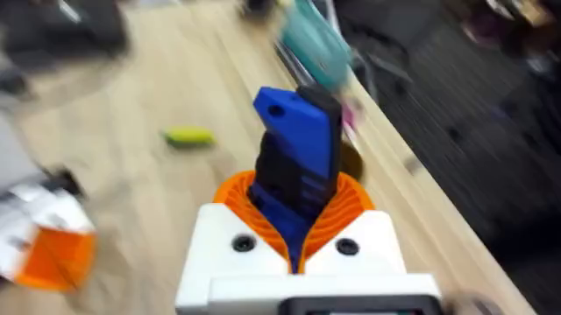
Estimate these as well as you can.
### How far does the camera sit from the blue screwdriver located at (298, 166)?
The blue screwdriver located at (298, 166) sits about 162 millimeters away.

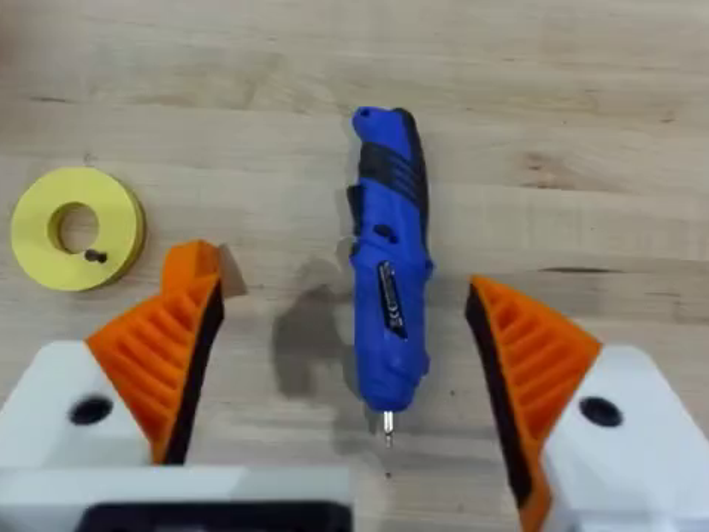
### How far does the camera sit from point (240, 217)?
Point (240, 217) sits about 393 millimeters away.

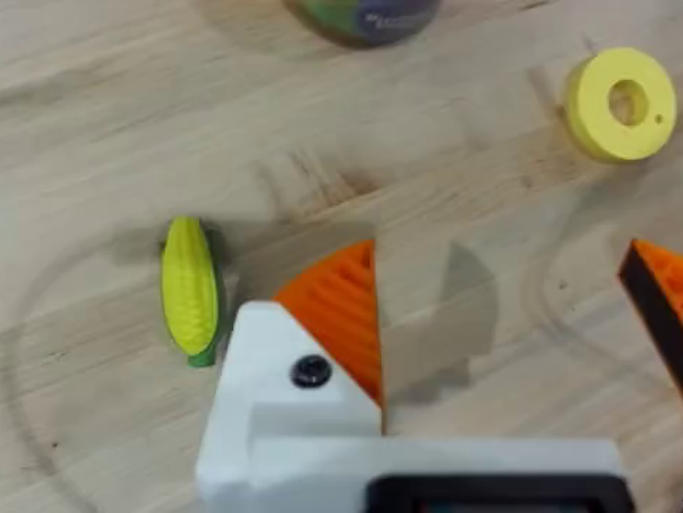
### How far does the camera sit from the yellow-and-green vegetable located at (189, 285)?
The yellow-and-green vegetable located at (189, 285) sits about 321 millimeters away.

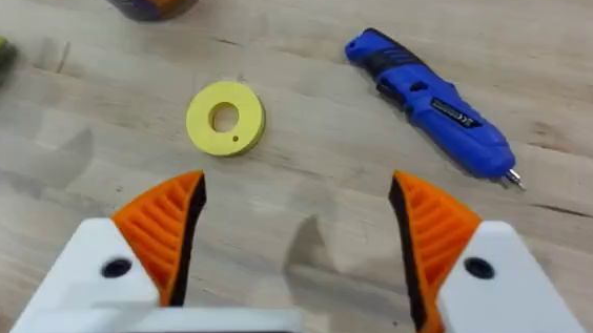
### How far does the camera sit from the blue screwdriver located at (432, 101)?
The blue screwdriver located at (432, 101) sits about 383 millimeters away.

